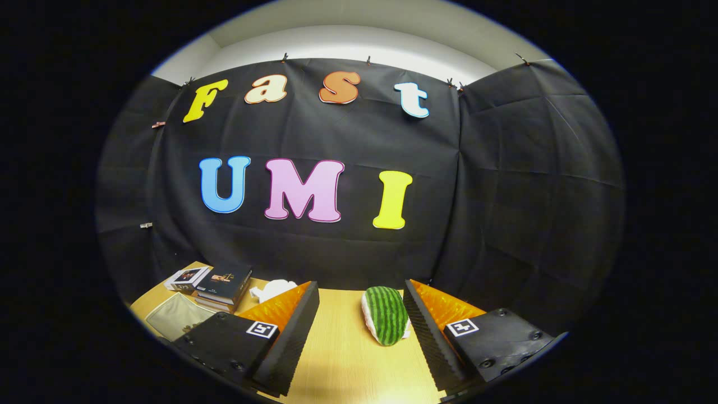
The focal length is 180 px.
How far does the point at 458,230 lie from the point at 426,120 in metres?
0.73

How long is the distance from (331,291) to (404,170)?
29.19 inches

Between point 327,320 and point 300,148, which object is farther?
point 300,148

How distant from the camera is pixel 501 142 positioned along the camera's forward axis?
26.09 inches

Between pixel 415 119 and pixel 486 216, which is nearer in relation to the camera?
pixel 486 216

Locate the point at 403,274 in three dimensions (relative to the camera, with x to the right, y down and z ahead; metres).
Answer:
(0.227, 0.437, 0.994)

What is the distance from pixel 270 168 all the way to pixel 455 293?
120.4 centimetres

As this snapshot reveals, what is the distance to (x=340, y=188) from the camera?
838 millimetres

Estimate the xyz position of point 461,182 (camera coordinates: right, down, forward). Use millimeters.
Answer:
(563, -179, 945)

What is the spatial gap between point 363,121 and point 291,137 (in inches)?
14.03

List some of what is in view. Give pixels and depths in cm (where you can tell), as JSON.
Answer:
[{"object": "stacked books", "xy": [224, 285], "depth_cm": 44.7}, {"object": "square black-and-white coded marker", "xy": [261, 330]}]

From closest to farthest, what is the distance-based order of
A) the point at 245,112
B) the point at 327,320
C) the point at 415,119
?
the point at 327,320 < the point at 245,112 < the point at 415,119

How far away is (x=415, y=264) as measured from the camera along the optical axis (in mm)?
1001

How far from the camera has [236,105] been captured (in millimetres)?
632

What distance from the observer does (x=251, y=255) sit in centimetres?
78.7

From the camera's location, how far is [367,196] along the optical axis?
87.1 centimetres

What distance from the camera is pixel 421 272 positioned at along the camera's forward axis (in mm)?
1026

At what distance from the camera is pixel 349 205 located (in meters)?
0.86
